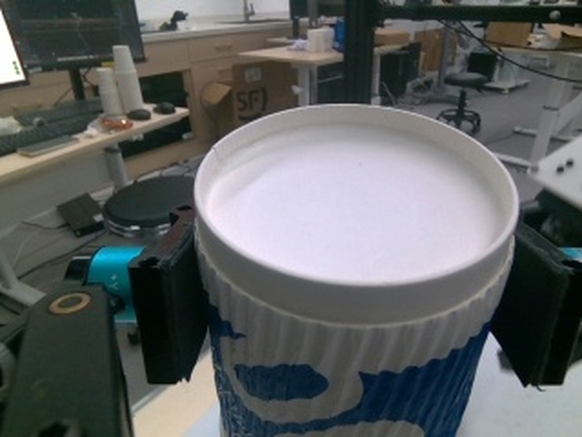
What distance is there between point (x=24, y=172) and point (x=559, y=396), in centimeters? 129.9 centimeters.
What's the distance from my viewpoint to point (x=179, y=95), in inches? 107.1 inches.
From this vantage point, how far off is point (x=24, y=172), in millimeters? 1124 millimeters.
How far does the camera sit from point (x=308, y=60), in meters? 2.069 meters.
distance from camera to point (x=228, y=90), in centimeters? 255.3 centimeters.
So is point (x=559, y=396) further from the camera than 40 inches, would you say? Nope.
